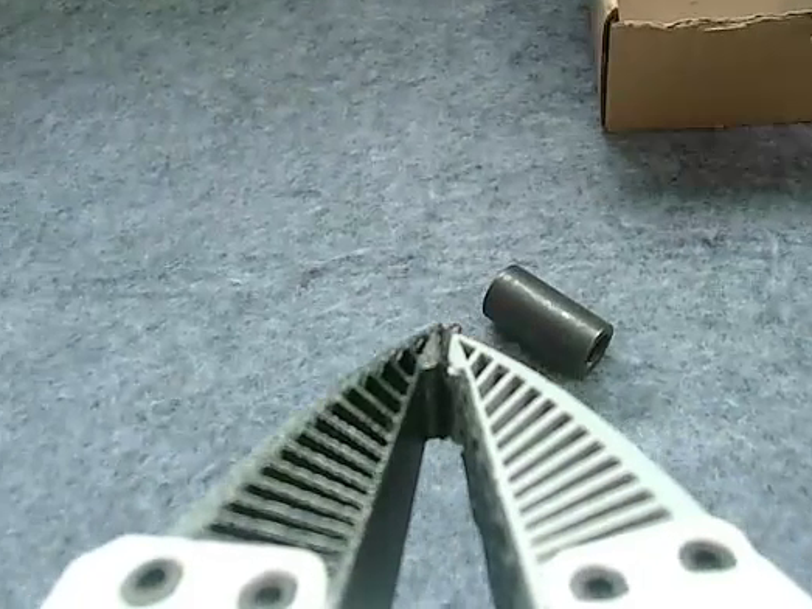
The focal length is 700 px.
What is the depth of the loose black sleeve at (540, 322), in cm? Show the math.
Actual size: about 3.7 cm
Opposite edges: (488, 288), (599, 360)
Apparent size = sqrt((599 - 488)^2 + (360 - 288)^2) = 132 px
Distance = focal length * actual size / apparent size = 700 * 3.7 / 132 = 19.6 cm
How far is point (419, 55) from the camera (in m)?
0.280
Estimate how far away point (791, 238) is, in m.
0.214
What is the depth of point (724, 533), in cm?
7.7
